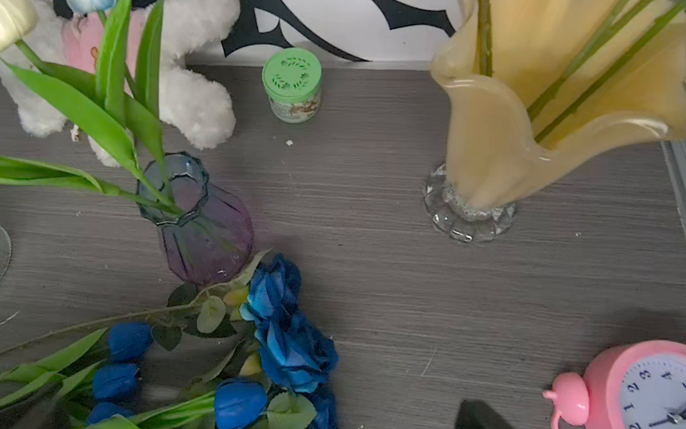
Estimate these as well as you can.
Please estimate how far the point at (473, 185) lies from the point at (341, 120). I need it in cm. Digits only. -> 20.6
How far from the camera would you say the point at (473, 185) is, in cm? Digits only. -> 35.9
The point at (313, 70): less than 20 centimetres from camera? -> No.
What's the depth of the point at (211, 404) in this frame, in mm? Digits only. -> 359
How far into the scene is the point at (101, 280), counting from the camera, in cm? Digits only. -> 44.7
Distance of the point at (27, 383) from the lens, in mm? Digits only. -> 399
